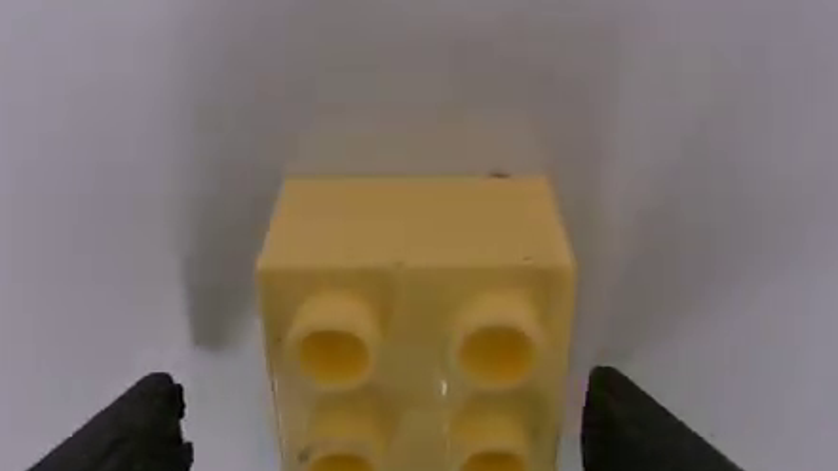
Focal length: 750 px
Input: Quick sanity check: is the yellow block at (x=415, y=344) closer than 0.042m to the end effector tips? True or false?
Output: true
